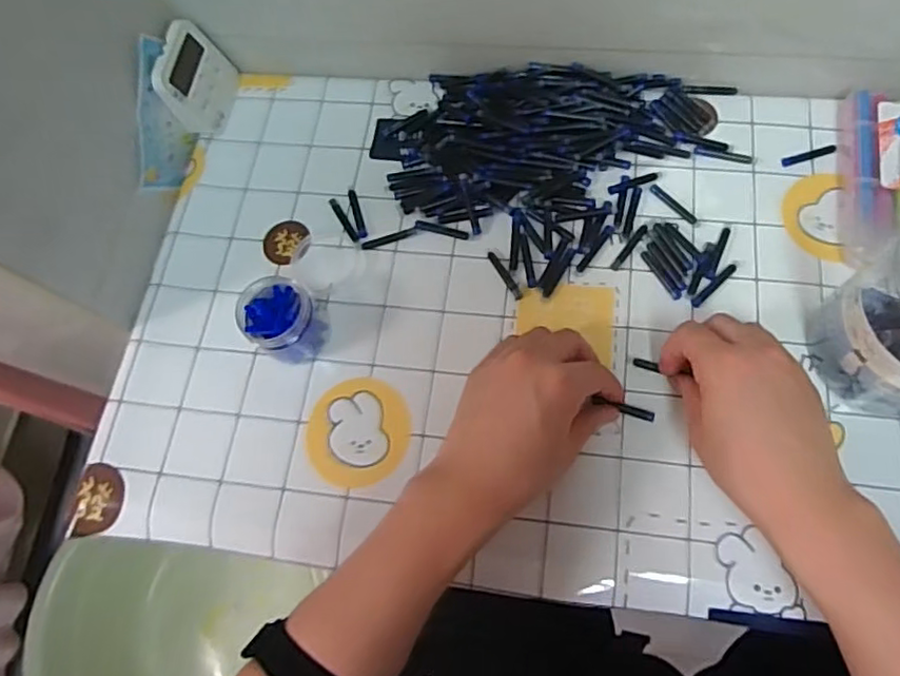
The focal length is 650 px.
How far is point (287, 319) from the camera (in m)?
0.46
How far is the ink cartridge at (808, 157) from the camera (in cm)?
53.7
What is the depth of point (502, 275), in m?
0.51
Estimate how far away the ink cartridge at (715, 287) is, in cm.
50.3
